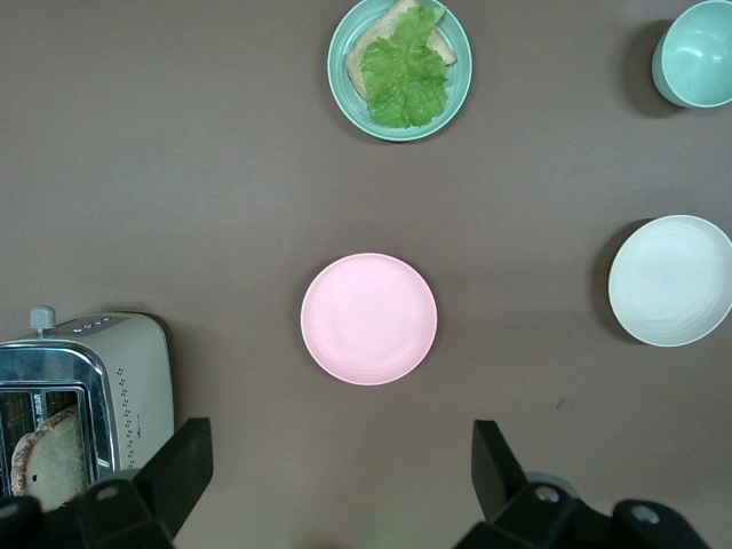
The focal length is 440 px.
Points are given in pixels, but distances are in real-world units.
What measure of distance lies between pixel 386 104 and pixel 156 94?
326 millimetres

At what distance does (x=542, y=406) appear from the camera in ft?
2.276

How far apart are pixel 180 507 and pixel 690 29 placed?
2.662ft

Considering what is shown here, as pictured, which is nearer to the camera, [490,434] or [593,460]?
[490,434]

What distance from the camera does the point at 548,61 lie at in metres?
0.635

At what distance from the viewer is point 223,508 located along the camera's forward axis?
2.288ft

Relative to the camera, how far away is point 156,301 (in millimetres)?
656

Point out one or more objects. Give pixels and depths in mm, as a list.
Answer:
- cream-beige plate [671, 281]: 660 mm
- pale pink plate [370, 319]: 669 mm

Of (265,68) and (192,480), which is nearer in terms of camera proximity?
(192,480)

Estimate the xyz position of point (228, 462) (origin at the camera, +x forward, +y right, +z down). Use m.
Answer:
(0.689, -0.221, 0.286)

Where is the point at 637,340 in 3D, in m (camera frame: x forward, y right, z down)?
(0.686, 0.418, 0.095)

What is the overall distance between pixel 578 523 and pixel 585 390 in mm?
673

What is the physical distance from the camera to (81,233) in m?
0.641

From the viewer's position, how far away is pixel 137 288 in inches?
25.72

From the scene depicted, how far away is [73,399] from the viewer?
0.515 metres

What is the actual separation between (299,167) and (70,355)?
0.371 meters

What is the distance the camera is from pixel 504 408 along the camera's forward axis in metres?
0.692

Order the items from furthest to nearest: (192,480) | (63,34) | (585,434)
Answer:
(585,434) → (63,34) → (192,480)
